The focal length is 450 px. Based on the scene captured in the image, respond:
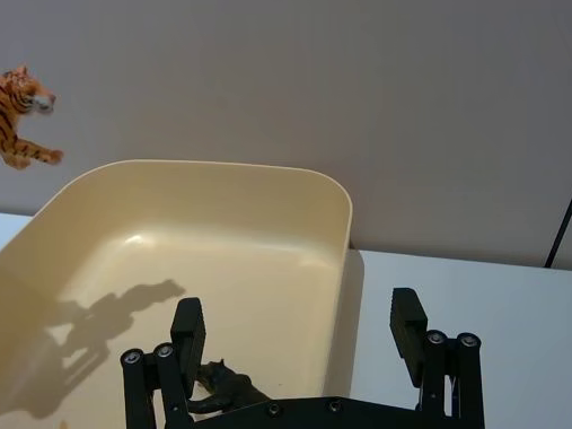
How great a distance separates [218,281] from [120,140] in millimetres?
148

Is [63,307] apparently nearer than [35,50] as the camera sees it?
No

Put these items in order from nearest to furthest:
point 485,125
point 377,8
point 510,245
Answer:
point 377,8, point 485,125, point 510,245

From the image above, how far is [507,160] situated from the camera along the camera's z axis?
0.306 meters

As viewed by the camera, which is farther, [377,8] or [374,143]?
[374,143]

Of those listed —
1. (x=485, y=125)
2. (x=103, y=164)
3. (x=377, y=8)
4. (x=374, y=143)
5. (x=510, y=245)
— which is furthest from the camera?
(x=103, y=164)

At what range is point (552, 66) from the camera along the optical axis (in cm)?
25.4

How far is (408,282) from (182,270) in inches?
7.67

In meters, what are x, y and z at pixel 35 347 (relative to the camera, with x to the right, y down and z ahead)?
(-0.196, 0.104, 0.345)

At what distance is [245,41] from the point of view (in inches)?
11.34

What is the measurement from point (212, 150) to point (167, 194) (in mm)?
61

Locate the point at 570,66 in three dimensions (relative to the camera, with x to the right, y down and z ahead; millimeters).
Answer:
(163, -85, 251)

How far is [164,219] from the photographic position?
1.341 ft

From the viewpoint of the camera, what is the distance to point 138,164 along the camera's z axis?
0.377 meters

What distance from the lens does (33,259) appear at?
1.125 ft

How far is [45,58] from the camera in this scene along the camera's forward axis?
33.7cm

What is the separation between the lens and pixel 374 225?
38.1 centimetres

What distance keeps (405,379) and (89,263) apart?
281 mm

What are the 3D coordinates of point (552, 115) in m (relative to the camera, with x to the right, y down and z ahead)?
(0.167, -0.062, 0.275)

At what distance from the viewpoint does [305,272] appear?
37.2 centimetres

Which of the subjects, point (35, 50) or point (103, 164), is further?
point (103, 164)

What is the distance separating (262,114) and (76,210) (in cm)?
18.2

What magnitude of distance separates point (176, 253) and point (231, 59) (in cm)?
18.8
